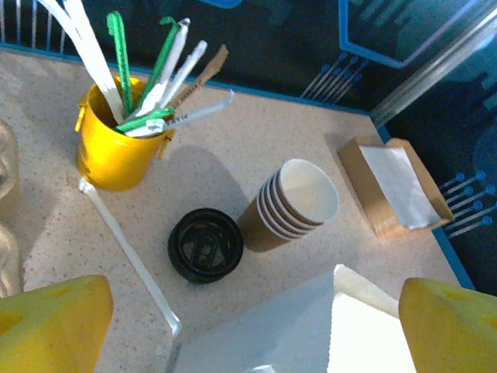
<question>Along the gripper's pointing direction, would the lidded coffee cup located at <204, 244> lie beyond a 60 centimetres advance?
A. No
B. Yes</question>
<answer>A. No</answer>
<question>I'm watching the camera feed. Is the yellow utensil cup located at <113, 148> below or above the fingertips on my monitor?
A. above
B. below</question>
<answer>A. above</answer>
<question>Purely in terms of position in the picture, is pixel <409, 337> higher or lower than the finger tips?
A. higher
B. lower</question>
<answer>B. lower</answer>
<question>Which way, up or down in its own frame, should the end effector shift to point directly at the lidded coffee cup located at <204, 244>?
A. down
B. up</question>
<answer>A. down</answer>
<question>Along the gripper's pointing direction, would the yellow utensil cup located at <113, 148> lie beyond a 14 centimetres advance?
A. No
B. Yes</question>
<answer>B. Yes</answer>
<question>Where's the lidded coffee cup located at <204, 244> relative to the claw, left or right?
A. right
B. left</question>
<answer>B. left</answer>
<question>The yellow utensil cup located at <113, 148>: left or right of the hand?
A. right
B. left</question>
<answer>B. left</answer>
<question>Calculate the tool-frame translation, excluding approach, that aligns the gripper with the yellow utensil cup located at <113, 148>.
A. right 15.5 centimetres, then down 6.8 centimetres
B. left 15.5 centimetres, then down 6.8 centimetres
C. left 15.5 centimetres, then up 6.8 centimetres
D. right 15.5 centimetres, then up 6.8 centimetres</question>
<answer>B. left 15.5 centimetres, then down 6.8 centimetres</answer>
